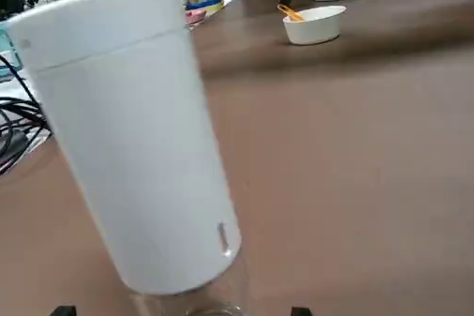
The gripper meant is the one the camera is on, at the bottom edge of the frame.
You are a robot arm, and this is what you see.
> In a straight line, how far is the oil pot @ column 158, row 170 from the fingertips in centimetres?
6.6 cm in a straight line.
